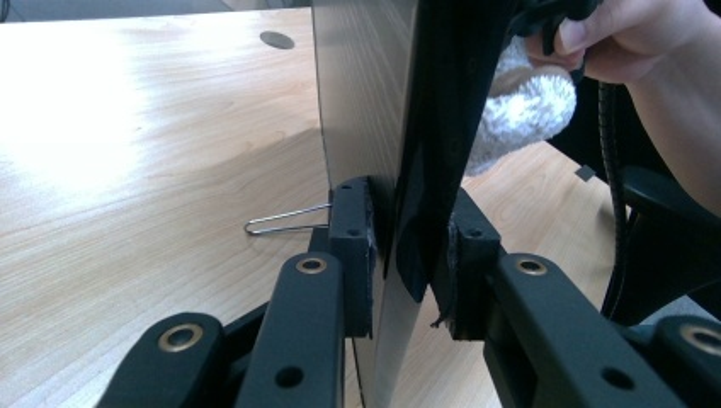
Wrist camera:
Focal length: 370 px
need distance the surface at (510,378) to the surface at (184,225)
A: 54.0 centimeters
B: 12.8 centimeters
C: 26.3 centimeters
C: 26.3 centimeters
How far does the camera sit from the surface at (510,378)?
A: 6.9 centimeters
B: 3.3 centimeters
C: 4.8 centimeters
A: 6.9 centimeters
Which is closer to the camera if you compare the surface at (189,242) and the surface at (473,196)?
A: the surface at (473,196)
B: the surface at (189,242)
B: the surface at (189,242)
I'm wondering how far the surface at (189,242) is from the surface at (186,31).
A: 56.2 centimeters
B: 32.1 centimeters
C: 98.3 centimeters
B: 32.1 centimeters
Please determine how far apart the surface at (473,196) and the surface at (604,226) are.
A: 19.9 centimeters
B: 10.5 centimeters
A: 19.9 centimeters
